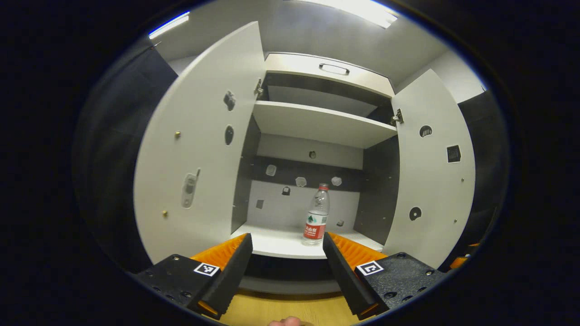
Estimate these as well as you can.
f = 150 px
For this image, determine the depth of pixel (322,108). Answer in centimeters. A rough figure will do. Pixel (322,108) sits about 39 centimeters away.
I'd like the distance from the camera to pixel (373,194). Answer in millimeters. About 491 millimeters.
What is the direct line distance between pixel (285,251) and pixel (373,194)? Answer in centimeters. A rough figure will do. It's about 40 centimeters.
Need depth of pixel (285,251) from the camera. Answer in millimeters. I'd estimate 331 millimeters.
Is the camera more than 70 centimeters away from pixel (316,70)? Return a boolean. false
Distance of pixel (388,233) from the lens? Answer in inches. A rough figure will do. 13 inches or so.
